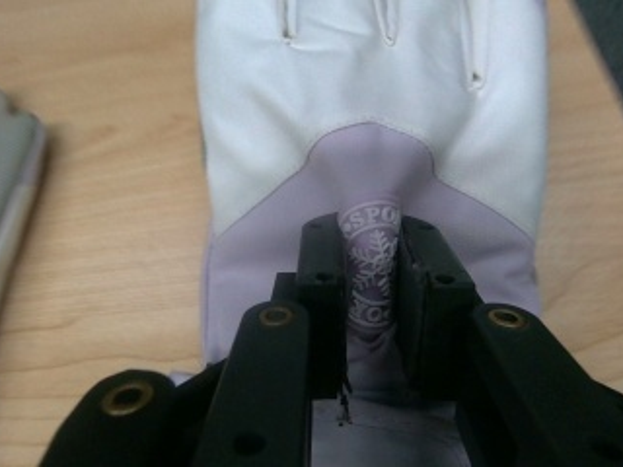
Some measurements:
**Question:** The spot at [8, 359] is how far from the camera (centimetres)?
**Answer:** around 16.6 centimetres

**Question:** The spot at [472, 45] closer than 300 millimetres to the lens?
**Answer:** yes

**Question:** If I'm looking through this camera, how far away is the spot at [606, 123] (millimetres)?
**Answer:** around 165 millimetres

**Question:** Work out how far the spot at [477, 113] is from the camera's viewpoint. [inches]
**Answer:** around 4.9 inches

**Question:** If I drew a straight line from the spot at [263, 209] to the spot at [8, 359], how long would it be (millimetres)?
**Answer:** around 127 millimetres

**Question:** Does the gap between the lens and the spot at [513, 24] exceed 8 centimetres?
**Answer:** yes

